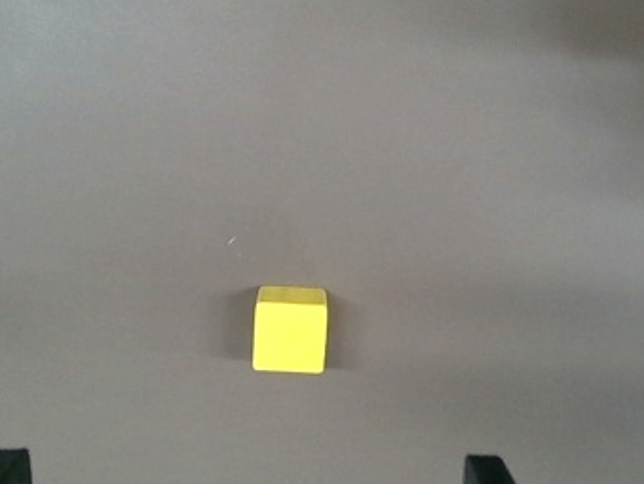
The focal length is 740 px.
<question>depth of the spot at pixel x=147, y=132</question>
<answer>52.5 cm</answer>
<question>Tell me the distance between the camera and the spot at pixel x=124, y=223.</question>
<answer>53.6 cm</answer>
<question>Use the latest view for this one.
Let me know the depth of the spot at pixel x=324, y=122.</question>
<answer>52.6 cm</answer>
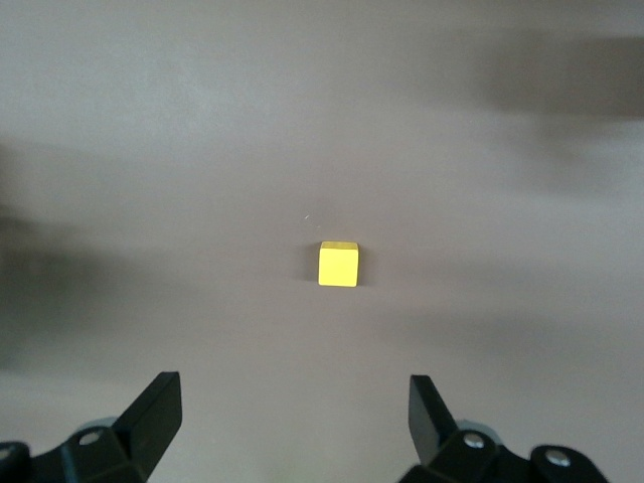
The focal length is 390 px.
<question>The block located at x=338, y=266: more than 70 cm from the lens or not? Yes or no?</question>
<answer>no</answer>
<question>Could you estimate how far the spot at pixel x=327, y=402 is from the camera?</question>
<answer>58.8 cm</answer>
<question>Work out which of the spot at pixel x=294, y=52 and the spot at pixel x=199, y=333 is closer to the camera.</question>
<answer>the spot at pixel x=294, y=52</answer>
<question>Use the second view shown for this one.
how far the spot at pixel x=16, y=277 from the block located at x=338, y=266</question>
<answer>48.4 cm</answer>
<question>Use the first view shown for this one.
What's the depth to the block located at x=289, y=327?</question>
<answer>50.3 cm</answer>
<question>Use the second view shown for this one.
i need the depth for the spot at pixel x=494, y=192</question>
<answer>51.4 cm</answer>
